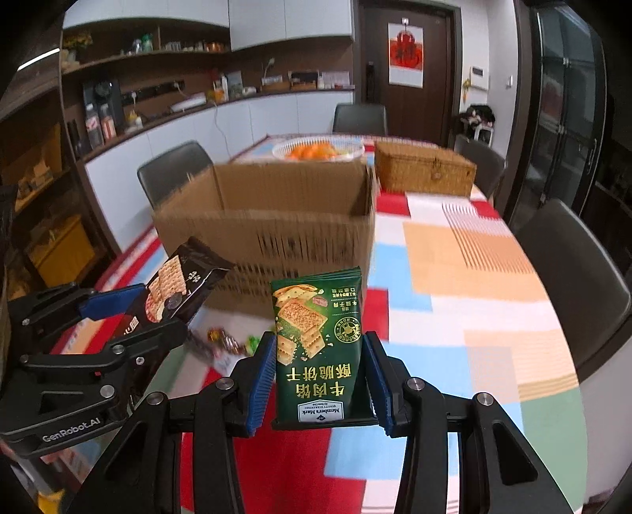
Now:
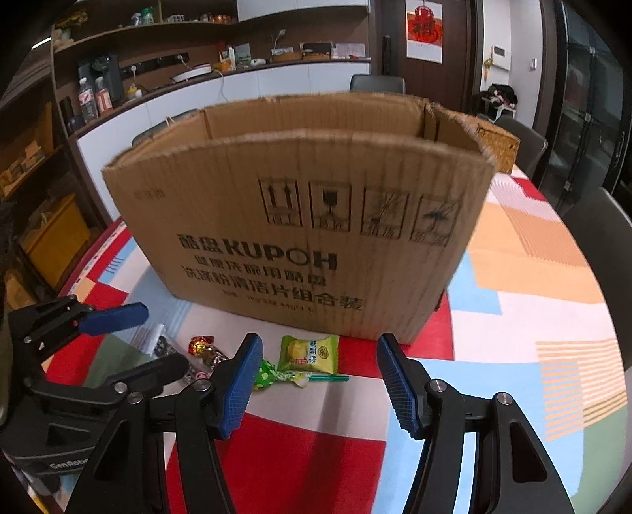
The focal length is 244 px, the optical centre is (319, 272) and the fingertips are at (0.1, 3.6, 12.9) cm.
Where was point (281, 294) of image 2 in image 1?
[269, 296]
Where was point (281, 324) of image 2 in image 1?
[268, 317]
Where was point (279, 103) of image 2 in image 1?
[267, 168]
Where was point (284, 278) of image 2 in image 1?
[271, 285]
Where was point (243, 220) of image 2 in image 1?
[248, 253]
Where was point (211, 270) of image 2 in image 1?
[226, 282]
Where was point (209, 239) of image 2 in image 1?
[227, 263]
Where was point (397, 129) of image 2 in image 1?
[346, 187]
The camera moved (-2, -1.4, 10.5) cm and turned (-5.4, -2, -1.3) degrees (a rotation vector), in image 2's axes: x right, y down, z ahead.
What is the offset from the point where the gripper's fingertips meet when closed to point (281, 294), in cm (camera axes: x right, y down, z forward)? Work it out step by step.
In image 1: (269, 296)
Lens distortion: small
Without the rotation = (269, 296) rotated by (5.4, 2, 1.3) degrees = (278, 272)
Disparity in y = 272 − 294 = -22 px
Pixels from centre = 272 − 272 = 0 px
Depth = (focal length × move down − pixels from centre × move ahead) ÷ disparity = (244 × (-1.4) − 0 × 10.5) ÷ (-22) = (-341.6 − 0) ÷ (-22) = -341.6 ÷ (-22) = 15.5 cm
Right of the camera = (x − centre x) × depth ÷ focal length = (281 − 319) × 15.5 ÷ 244 = -2.4 cm
Down from the camera = (y − centre y) × depth ÷ focal length = (294 − 272) × 15.5 ÷ 244 = 1.4 cm
From the fingertips = (right, down, depth) − fingertips = (-2.4, 1.4, 15.5) − (0.1, 3.6, 12.9) = (-2.5, -2.2, 2.6) cm
Between the fingers? no
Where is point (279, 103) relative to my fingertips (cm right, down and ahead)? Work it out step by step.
In image 1: (267, 168)
Lens distortion: too large to triangulate
Depth ≈ 18.6 cm
Right of the camera ≈ -3.8 cm
Down from the camera ≈ -15.7 cm
From the fingertips = (right, down, depth) − fingertips = (-3.8, -15.7, 18.6) − (0.1, 3.6, 12.9) = (-3.9, -19.3, 5.7) cm
Between the fingers? no
